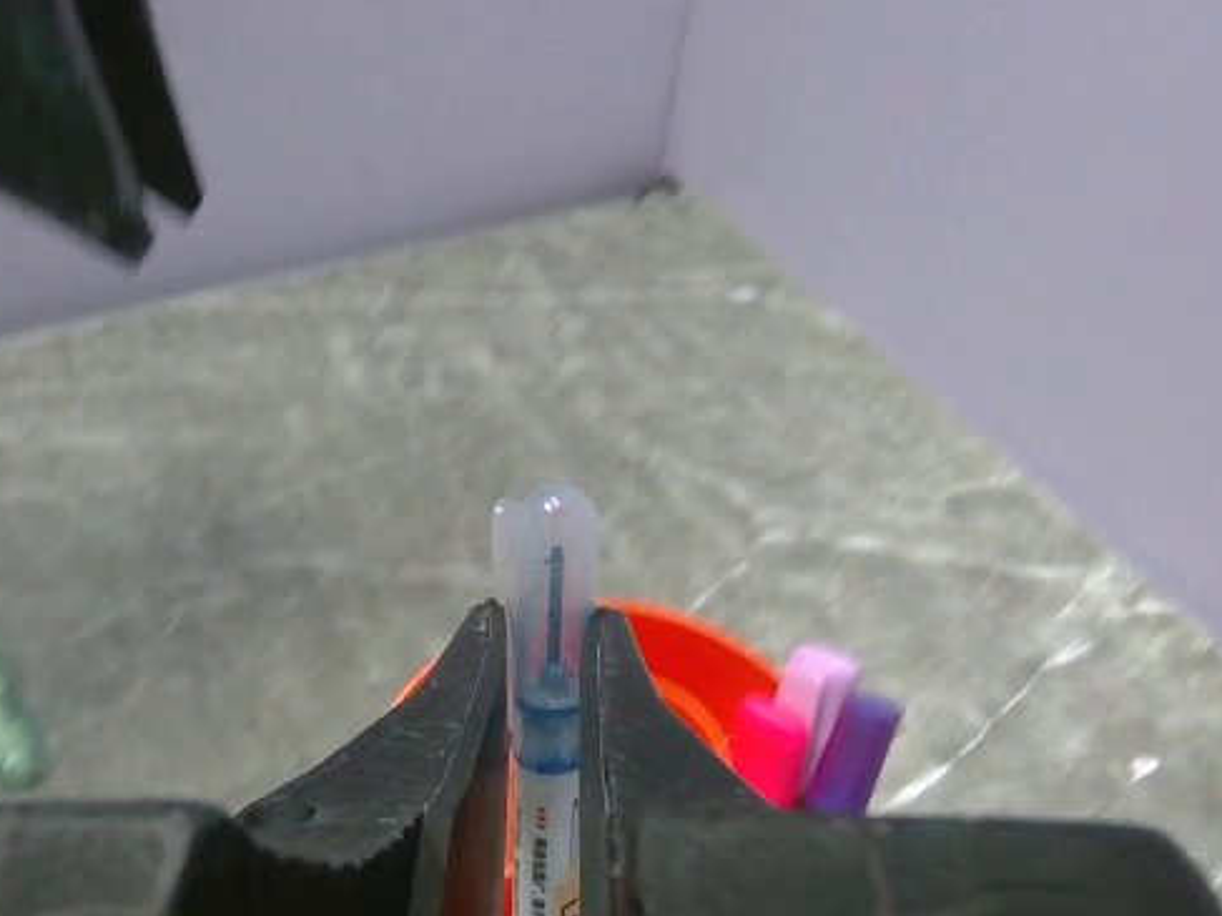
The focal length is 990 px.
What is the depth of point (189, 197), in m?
0.362
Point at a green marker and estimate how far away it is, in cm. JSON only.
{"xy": [3, 736], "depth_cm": 38.5}
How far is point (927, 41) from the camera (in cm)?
53.5
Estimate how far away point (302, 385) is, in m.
0.561
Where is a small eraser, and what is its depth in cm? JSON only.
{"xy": [769, 736], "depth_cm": 28.4}
